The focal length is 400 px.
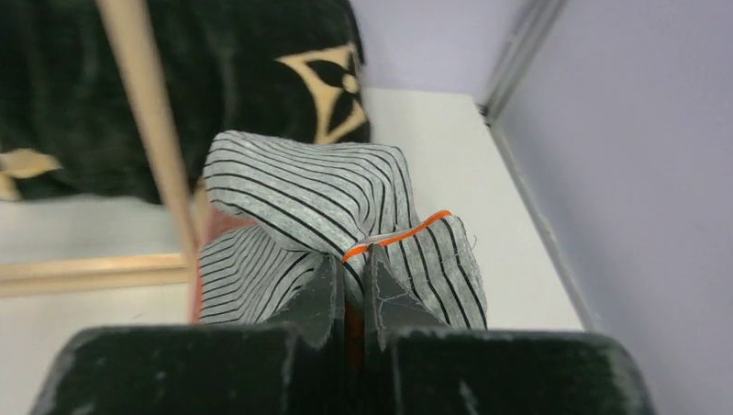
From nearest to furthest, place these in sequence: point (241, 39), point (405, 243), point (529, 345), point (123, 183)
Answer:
point (529, 345)
point (405, 243)
point (241, 39)
point (123, 183)

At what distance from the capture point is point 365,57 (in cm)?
66.2

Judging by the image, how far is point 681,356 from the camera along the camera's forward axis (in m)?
0.436

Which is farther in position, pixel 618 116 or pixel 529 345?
pixel 618 116

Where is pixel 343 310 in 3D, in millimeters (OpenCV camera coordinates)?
(-5, 22, 84)

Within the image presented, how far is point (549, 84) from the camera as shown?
0.633m

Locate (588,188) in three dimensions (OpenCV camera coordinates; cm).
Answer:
(31.2, -2.7, 55.8)

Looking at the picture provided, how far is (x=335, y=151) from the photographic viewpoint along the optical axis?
0.161m

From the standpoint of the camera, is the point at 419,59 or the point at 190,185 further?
the point at 419,59

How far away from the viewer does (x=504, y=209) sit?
0.580 m

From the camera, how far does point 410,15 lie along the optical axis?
0.621 metres

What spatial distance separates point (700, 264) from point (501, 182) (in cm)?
26.3

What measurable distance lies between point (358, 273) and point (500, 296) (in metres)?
0.422

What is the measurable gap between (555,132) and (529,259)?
22.0 cm

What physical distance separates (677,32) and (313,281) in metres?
0.537

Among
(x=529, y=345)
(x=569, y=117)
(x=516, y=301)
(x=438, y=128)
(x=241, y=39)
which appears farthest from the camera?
(x=438, y=128)

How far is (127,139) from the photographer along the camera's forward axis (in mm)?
393

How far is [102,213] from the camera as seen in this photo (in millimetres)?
443

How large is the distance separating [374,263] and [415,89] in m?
0.656

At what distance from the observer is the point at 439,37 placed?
0.656m

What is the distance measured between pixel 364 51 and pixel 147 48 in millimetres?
493

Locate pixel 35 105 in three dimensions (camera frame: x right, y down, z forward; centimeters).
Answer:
(-30.9, -9.5, 36.1)

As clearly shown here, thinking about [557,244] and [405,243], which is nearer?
[405,243]
